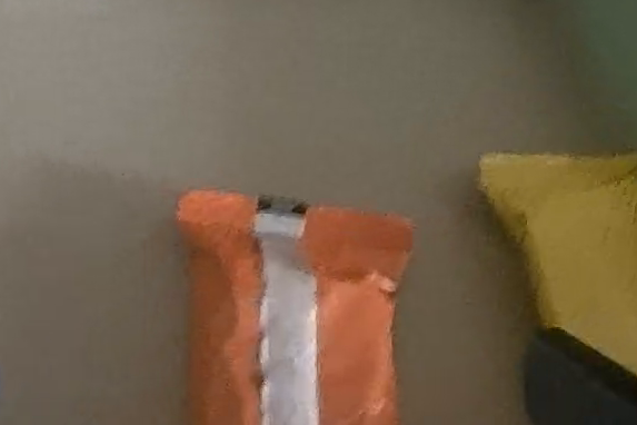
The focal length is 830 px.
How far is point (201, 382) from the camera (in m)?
0.216
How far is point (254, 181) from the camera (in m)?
0.269
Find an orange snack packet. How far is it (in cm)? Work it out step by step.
Position in the image: (291, 290)
Opposite edges: (189, 373), (394, 378)
Apparent size = √((394 − 189)² + (378 − 373)²) = 205 px
Physical size ≈ 5.6 cm
Depth = focal length × physical size / apparent size = 830 × 5.6 / 205 = 22.7 cm
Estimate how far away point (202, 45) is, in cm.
30.0
